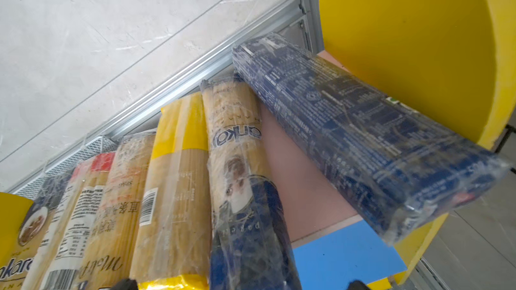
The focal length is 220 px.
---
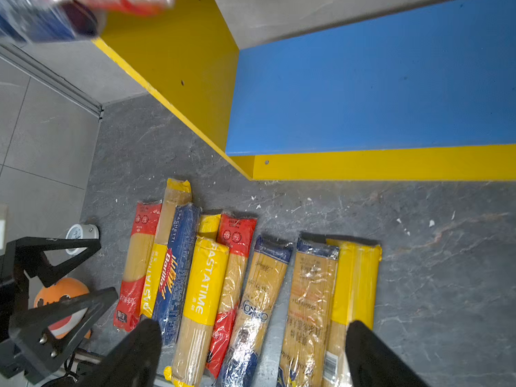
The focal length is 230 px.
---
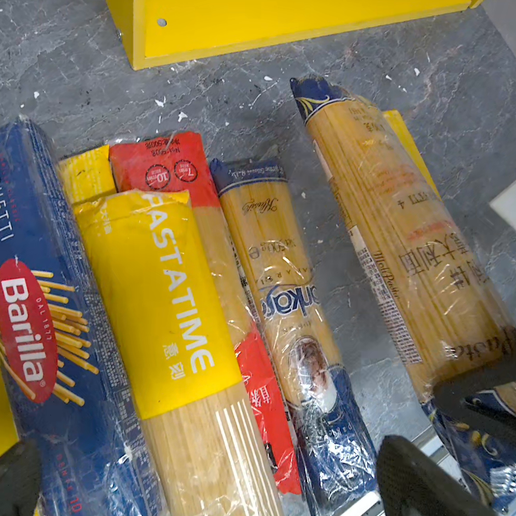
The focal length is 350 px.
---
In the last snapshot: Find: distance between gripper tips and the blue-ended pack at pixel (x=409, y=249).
7.6 inches

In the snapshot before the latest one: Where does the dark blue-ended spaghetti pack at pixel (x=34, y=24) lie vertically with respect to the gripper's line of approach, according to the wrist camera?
4.4 inches up

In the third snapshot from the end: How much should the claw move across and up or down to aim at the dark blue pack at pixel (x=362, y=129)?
3.2 inches to the right, 1.7 inches up

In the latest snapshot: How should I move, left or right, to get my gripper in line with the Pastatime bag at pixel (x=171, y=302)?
left

